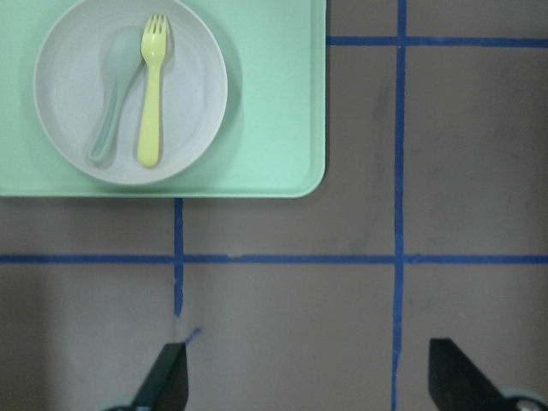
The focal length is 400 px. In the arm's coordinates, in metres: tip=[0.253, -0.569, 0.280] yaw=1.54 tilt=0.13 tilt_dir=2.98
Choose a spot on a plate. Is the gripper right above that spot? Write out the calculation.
Plate: at (71, 93)
Where the gripper would land: (285, 266)
Gap right in the picture: about -0.225 m
Gap up in the picture: about 0.190 m
Picture right, in the arm's axes = (cos(yaw), sin(yaw)) = (cos(1.54), sin(1.54)) = (0.031, 1.000)
Picture up, in the arm's axes = (-sin(yaw), cos(yaw)) = (-1.000, 0.031)
Move = gap right * picture right + gap up * picture up = -0.225 * (0.031, 1.000) + 0.190 * (-1.000, 0.031) = (-0.197, -0.219) m
Goal = tip + move = (0.253, -0.569) + (-0.197, -0.219) = (0.056, -0.788) m
Distance to move = sqrt((-0.197)^2 + (-0.219)^2) = 0.295 m
Lined up (within 0.02 m)? 0.295 >= 0.02, so no
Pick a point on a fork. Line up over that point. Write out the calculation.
Fork: at (155, 36)
Where the gripper would land: (285, 266)
Gap right in the picture: about -0.131 m
Gap up in the picture: about 0.244 m
Picture right, in the arm's axes = (cos(yaw), sin(yaw)) = (cos(1.54), sin(1.54)) = (0.031, 1.000)
Picture up, in the arm's axes = (-sin(yaw), cos(yaw)) = (-1.000, 0.031)
Move = gap right * picture right + gap up * picture up = -0.131 * (0.031, 1.000) + 0.244 * (-1.000, 0.031) = (-0.248, -0.123) m
Goal = tip + move = (0.253, -0.569) + (-0.248, -0.123) = (0.005, -0.692) m
Distance to move = sqrt((-0.248)^2 + (-0.123)^2) = 0.277 m
Lined up before the move (within 0.02 m)? 0.277 >= 0.02, so no
